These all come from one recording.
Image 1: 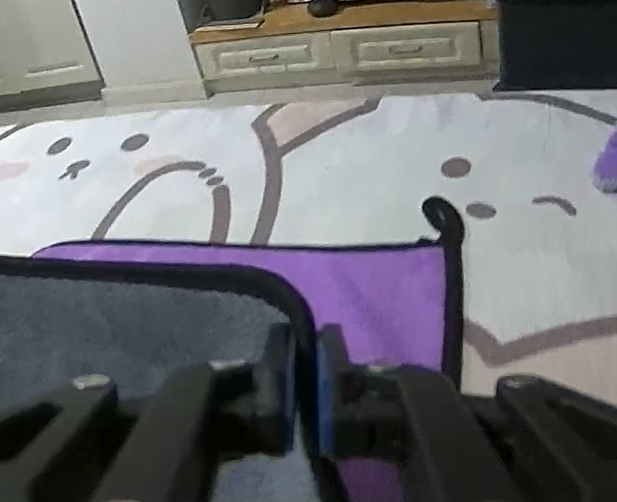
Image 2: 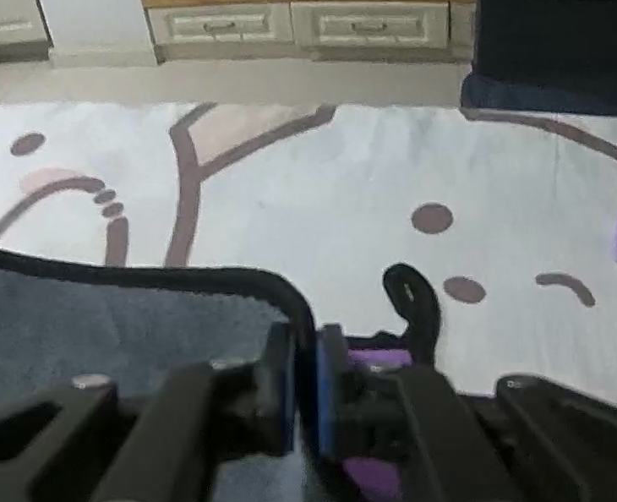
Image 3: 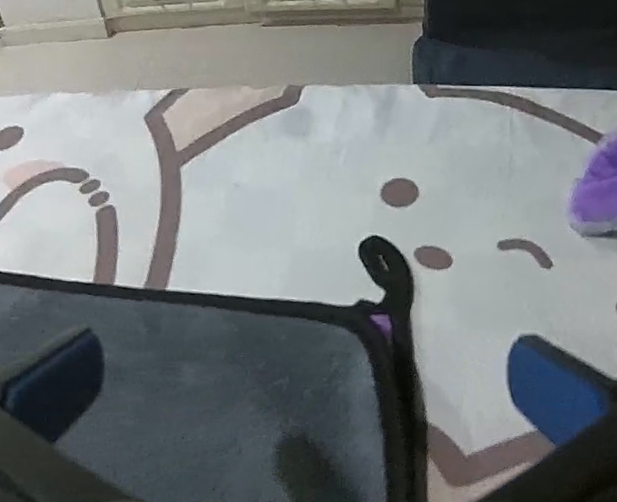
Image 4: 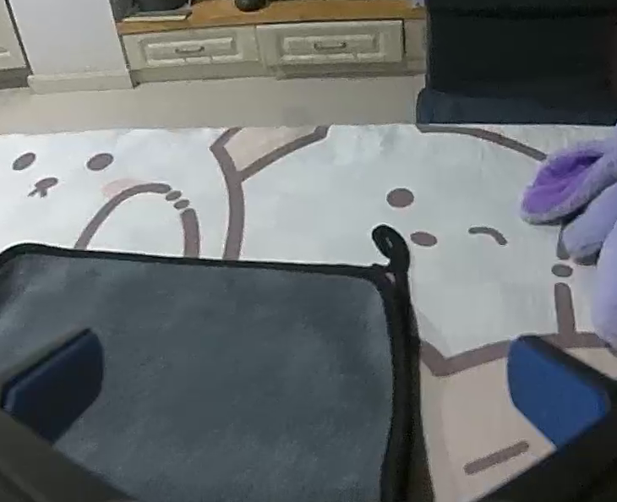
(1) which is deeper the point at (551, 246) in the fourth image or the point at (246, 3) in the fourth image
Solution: the point at (246, 3) in the fourth image
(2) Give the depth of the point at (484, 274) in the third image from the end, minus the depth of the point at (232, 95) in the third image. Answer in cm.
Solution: -12 cm
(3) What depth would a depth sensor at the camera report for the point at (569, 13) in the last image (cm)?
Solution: 99 cm
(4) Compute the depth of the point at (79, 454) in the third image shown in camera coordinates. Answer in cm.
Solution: 23 cm
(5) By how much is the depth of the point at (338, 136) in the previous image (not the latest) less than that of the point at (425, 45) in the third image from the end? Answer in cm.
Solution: 146 cm
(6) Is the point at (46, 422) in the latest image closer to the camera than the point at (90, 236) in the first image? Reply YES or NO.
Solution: YES
